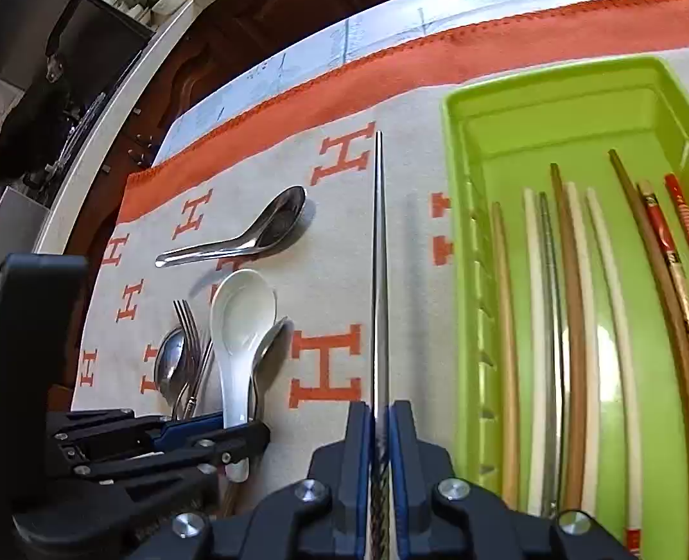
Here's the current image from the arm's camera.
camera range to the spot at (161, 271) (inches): 13.8
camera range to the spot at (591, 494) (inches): 4.3
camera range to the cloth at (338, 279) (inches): 8.8
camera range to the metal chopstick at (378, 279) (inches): 5.6
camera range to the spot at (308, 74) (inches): 14.6
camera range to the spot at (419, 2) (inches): 13.1
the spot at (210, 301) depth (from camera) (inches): 11.2
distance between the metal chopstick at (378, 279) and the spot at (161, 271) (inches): 11.1
